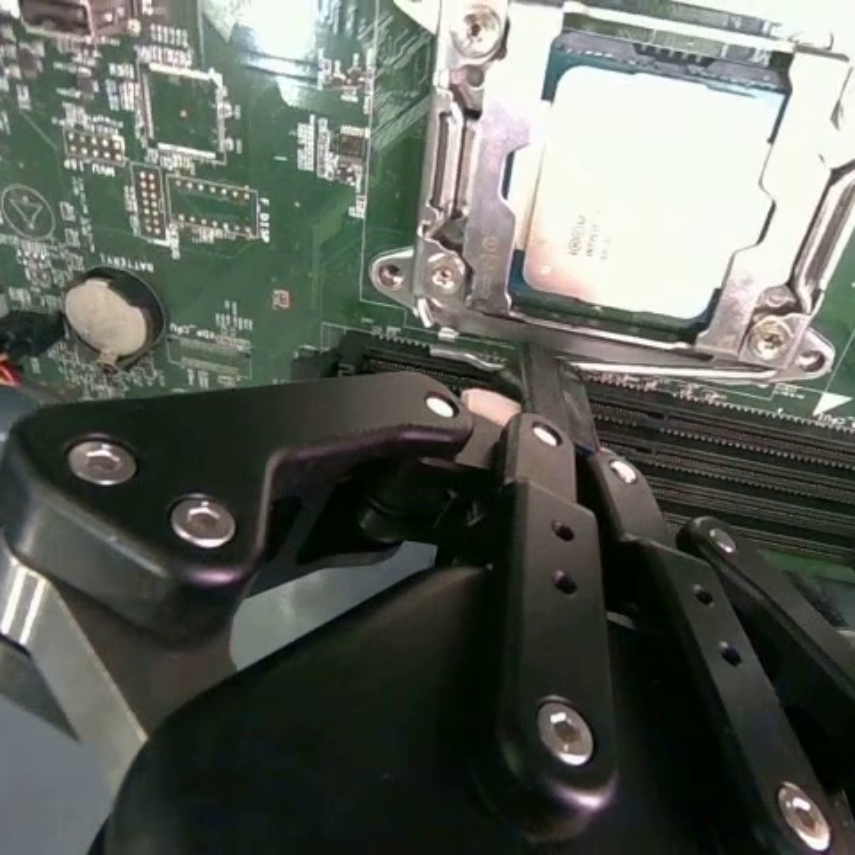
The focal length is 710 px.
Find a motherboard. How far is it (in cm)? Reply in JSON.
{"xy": [211, 196], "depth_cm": 15.3}
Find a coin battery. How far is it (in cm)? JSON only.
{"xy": [113, 316], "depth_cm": 16.6}
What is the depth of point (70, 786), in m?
0.12
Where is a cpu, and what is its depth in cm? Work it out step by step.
Pixel: (647, 193)
Opposite edges: (633, 310), (670, 79)
Apparent span = √((670 − 633)² + (310 − 79)²) = 234 px
True span ≈ 4.4 cm
Distance from the camera = focal length × true span / apparent span = 710 × 4.4 / 234 = 13.4 cm
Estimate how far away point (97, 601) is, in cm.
6.6
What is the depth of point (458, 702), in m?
0.07
